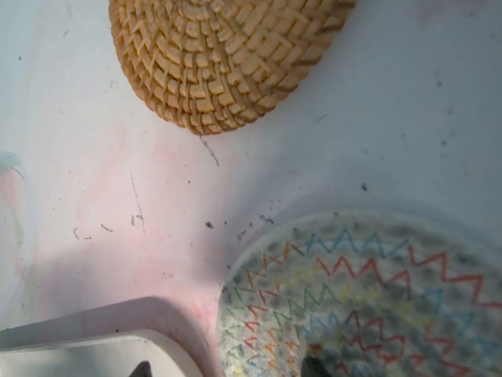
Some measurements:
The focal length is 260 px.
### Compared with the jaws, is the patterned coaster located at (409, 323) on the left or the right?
right

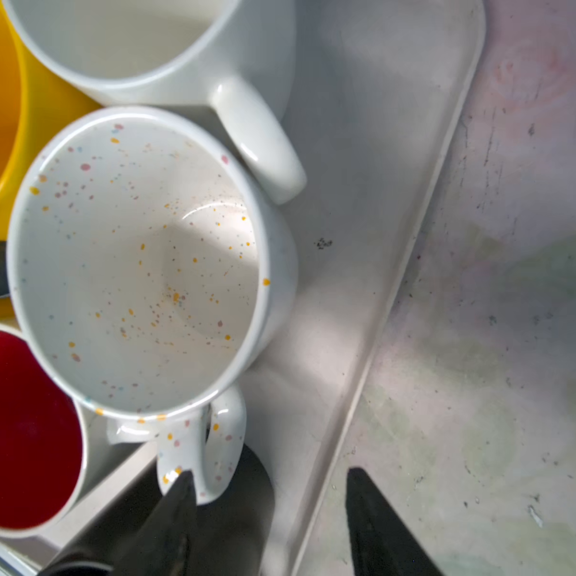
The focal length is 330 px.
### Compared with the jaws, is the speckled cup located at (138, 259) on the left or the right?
left

